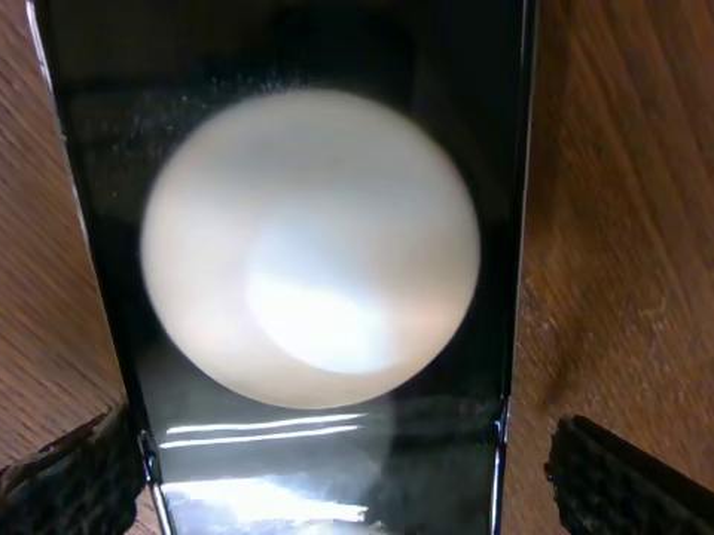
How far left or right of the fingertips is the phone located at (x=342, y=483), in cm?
0.2 left
